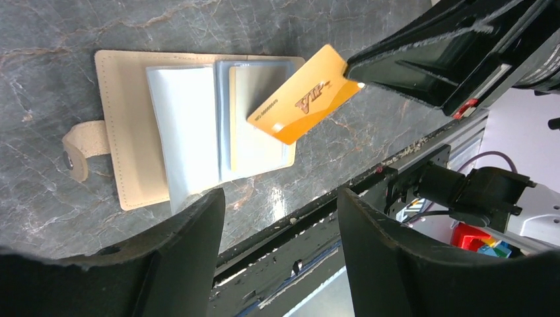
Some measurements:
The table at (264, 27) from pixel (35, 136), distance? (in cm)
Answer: 16.7 cm.
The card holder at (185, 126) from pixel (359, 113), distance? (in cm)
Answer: 21.6 cm.
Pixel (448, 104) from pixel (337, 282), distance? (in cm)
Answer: 32.5 cm.
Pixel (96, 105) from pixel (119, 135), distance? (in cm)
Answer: 2.2 cm.
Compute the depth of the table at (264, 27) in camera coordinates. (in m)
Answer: 0.226 m.
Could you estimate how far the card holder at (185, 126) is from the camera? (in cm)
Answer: 19.7 cm.
